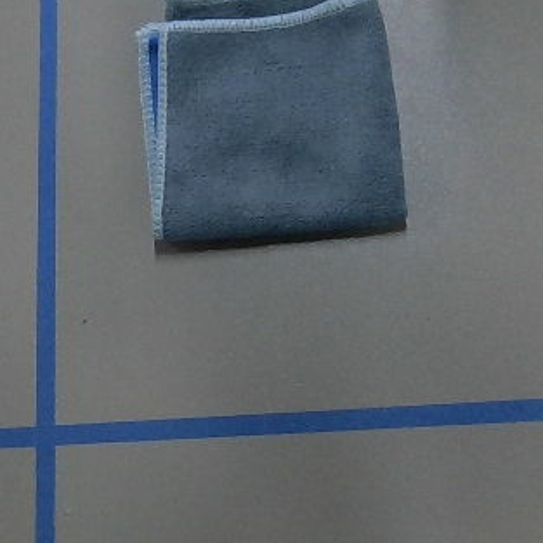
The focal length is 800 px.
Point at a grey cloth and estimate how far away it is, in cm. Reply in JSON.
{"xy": [280, 110], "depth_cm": 40.4}
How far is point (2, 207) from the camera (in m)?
0.430
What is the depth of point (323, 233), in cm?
39.7
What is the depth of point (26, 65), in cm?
44.4
